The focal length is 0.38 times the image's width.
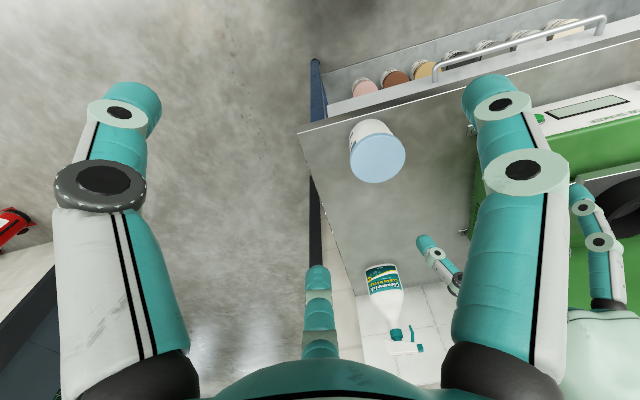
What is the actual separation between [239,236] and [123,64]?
1.280 m

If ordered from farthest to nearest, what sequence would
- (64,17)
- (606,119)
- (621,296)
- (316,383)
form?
(64,17), (606,119), (621,296), (316,383)

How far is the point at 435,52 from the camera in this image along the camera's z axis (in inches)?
41.82

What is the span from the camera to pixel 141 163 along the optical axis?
0.080 m

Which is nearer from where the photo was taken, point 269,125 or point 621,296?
point 621,296

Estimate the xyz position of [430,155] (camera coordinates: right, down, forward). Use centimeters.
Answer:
(26.0, -10.5, 61.0)

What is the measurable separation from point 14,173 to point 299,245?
1.912 m

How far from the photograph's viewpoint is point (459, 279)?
0.242m

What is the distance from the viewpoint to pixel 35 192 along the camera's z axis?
173.7 cm

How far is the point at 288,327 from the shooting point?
3.063 metres

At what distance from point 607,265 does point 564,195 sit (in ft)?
0.730

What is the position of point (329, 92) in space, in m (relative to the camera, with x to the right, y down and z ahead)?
(0.042, -0.476, 1.150)

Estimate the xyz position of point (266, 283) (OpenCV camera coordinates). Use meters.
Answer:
(-0.511, 0.798, 2.481)

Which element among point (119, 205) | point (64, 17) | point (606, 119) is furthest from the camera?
point (64, 17)

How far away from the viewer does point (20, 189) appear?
171.8cm

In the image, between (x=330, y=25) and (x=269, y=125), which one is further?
(x=269, y=125)

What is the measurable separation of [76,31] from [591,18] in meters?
1.835

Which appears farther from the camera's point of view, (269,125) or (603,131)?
(269,125)

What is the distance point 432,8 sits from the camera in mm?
1165

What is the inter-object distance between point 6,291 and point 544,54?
291.0 cm

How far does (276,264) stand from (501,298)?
2.355m

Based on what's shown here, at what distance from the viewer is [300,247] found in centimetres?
216.5

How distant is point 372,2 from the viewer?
1.145 m
